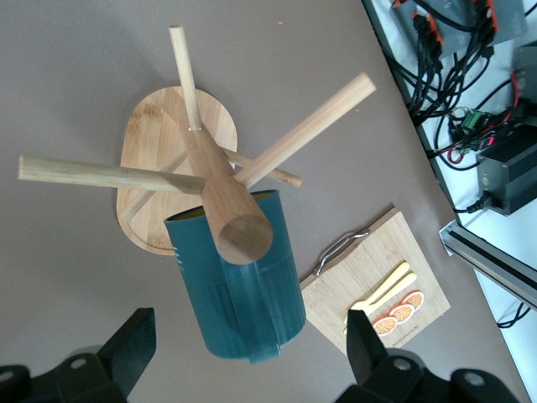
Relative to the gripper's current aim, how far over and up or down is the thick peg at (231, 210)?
1 centimeter to the left, 6 centimeters up
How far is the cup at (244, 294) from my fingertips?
2 centimeters
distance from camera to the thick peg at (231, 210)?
13 centimeters
